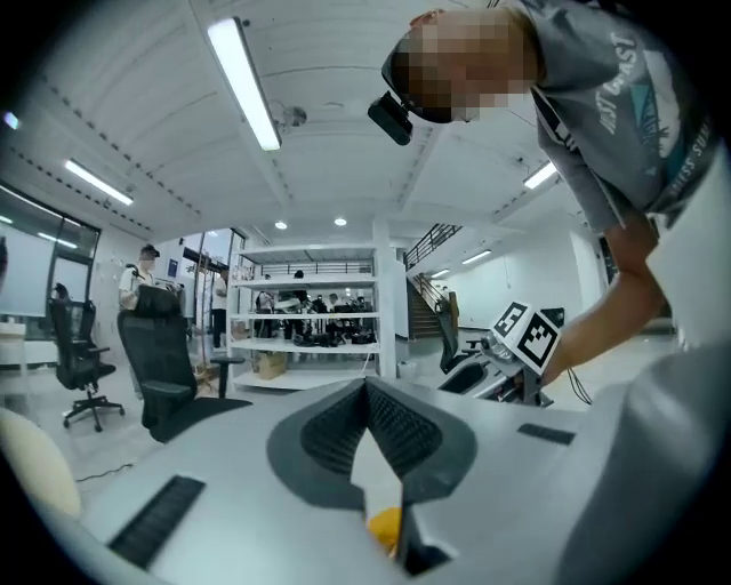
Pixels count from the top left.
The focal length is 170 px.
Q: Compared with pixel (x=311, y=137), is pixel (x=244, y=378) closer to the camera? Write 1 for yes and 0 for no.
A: 0
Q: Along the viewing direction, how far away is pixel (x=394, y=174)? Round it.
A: Close to 2.4 meters.
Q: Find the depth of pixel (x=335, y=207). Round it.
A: Approximately 3.1 meters.
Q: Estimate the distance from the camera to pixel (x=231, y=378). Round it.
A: 1.9 meters.
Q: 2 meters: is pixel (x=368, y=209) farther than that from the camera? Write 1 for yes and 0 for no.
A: 1
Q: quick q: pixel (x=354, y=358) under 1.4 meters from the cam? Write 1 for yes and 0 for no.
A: 0
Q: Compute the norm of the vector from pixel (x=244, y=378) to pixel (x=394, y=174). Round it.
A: Around 3.8 meters.
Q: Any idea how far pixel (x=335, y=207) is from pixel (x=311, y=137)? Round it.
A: Estimated: 1.5 meters.
